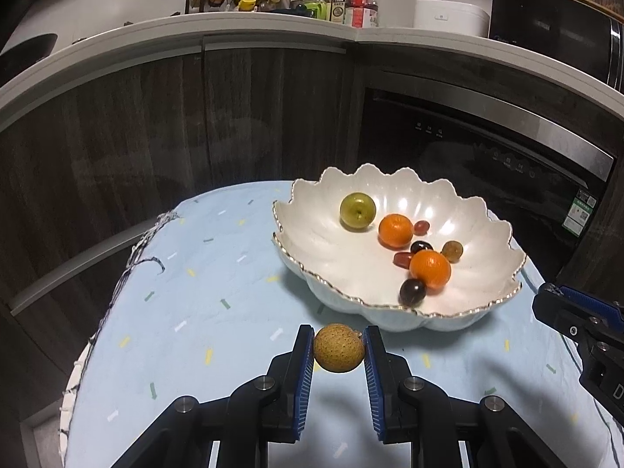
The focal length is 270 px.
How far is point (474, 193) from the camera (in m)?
0.507
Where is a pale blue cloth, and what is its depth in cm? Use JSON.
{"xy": [227, 306], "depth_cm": 25.1}
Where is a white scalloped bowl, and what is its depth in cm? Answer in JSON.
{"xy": [347, 269], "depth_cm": 30.0}
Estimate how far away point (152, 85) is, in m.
0.296
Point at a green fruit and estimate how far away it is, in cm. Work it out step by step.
Location: (357, 210)
Opposite edges: (339, 210), (376, 210)
Size in the image = 376 - 339 = 37 px
Physical size ~ 4.8 cm
Depth = focal length * physical size / size in the image = 270 * 4.8 / 37 = 35.0 cm
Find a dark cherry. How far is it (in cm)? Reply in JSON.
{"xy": [412, 290], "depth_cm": 25.4}
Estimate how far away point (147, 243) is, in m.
0.303
